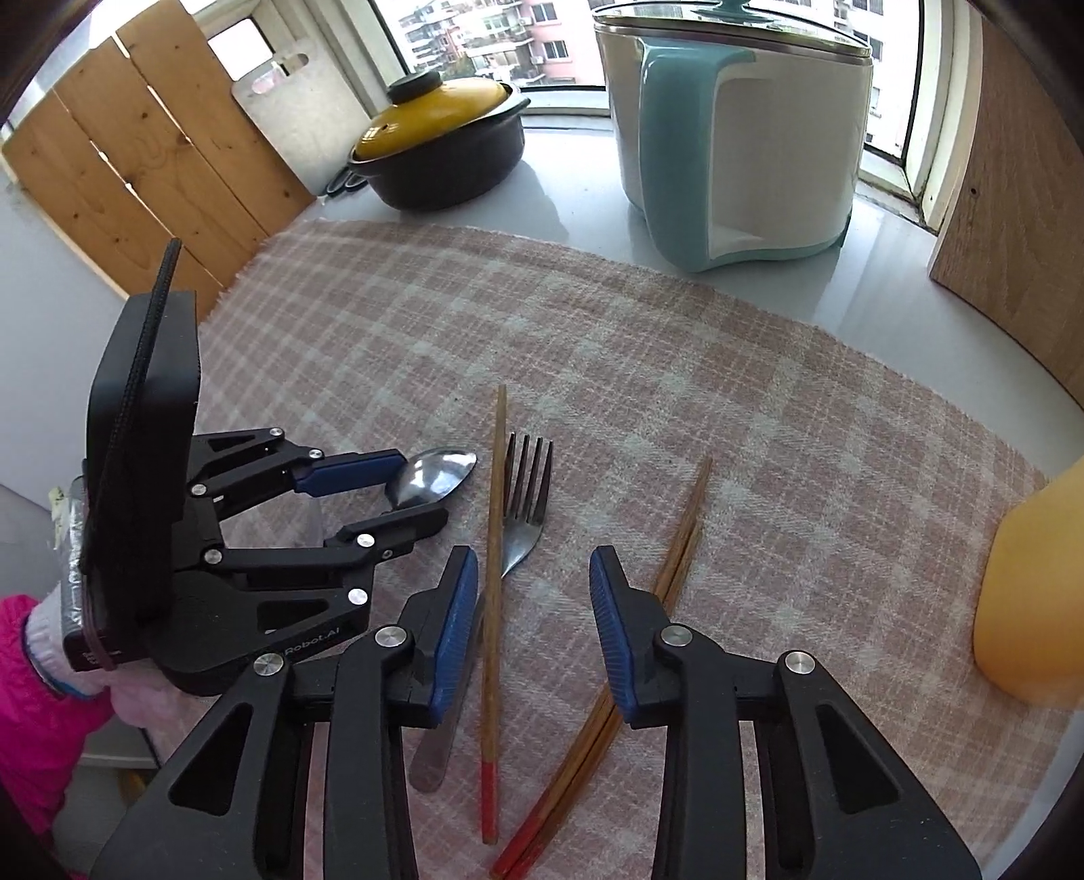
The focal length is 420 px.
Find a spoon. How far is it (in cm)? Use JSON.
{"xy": [433, 477], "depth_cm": 20.2}
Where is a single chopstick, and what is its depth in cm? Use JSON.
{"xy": [494, 541], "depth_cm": 18.0}
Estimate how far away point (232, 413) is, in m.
0.286
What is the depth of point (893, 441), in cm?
15.0
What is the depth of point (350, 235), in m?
0.345
